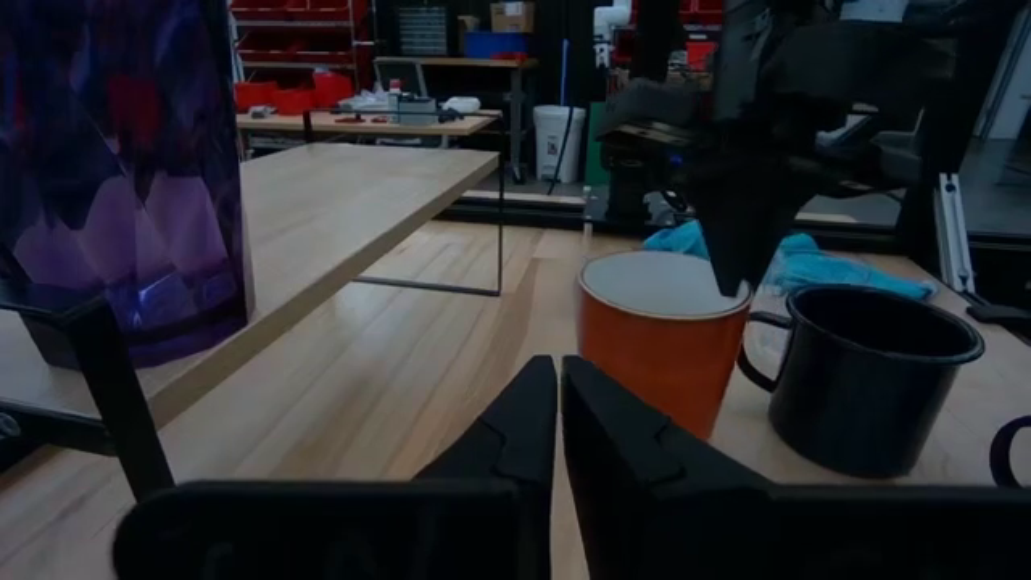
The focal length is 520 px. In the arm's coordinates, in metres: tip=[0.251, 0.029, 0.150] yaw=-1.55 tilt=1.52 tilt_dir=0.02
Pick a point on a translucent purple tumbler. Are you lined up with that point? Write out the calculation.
Translucent purple tumbler: at (120, 161)
Going straight down, the gripper lands: below the picture
Error right in the picture: about -0.113 m
Error up in the picture: about 0.040 m
Picture right, in the arm's axes = (cos(yaw), sin(yaw)) = (cos(-1.55), sin(-1.55)) = (0.021, -1.000)
Picture up, in the arm's axes = (-sin(yaw), cos(yaw)) = (1.000, 0.021)
Move = error right * picture right + error up * picture up = -0.113 * (0.021, -1.000) + 0.040 * (1.000, 0.021) = (0.038, 0.114) m
Goal = tip + move = (0.251, 0.029) + (0.038, 0.114) = (0.289, 0.143) m
Length of the move = sqrt(0.038^2 + 0.114^2) = 0.120 m
Lined up (within 0.02 m)? 0.120 >= 0.02, so no
